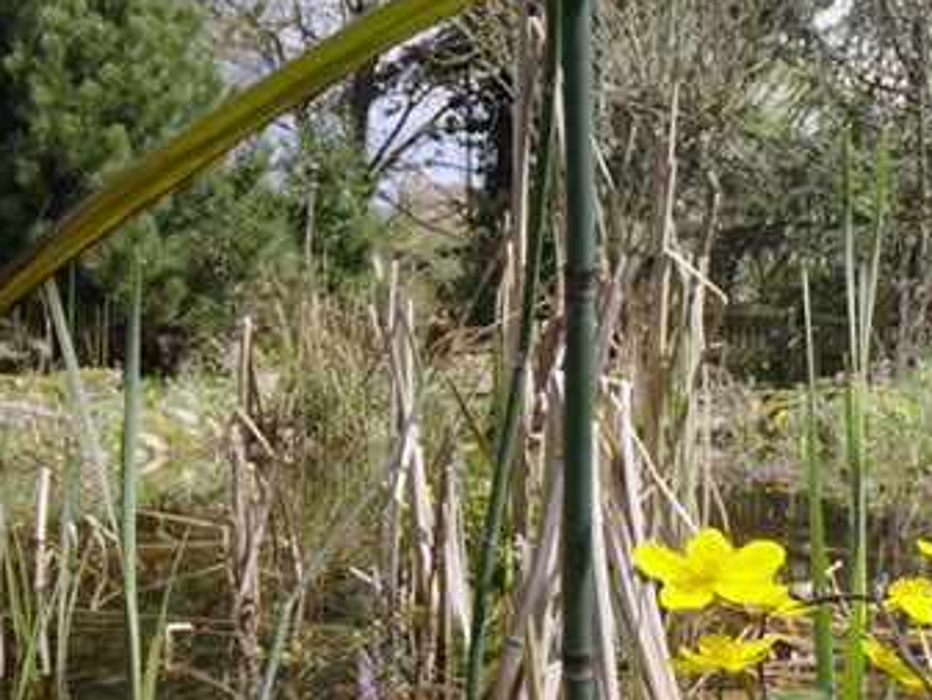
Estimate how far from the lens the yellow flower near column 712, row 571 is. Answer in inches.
24.5 inches.

